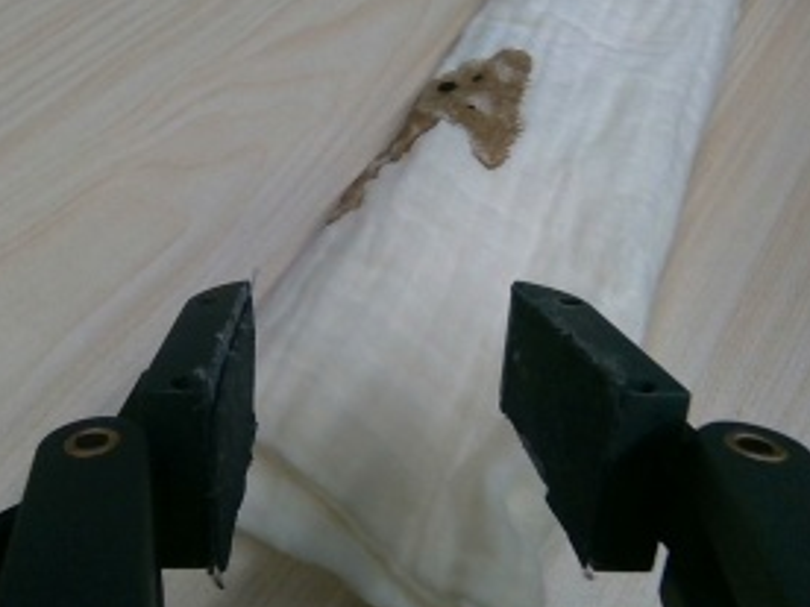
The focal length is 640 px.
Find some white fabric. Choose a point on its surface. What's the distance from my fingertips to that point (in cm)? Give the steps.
Where the fingertips would meet: at (380, 335), depth ≈ 11.4 cm
White fabric: at (391, 479), depth ≈ 13.9 cm
Ahead = object depth - fingertip depth = 13.9 - 11.4 = 2.5 cm
Right of the fingertips ≈ 0.5 cm
Down from the fingertips ≈ 3.3 cm
Straight-line distance = sqrt(ahead^2 + right^2 + down^2) = sqrt(2.5^2 + 0.5^2 + 3.3^2) = 4.2 cm
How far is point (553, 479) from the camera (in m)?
0.086
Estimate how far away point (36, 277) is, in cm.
15.9
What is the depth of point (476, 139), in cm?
18.5
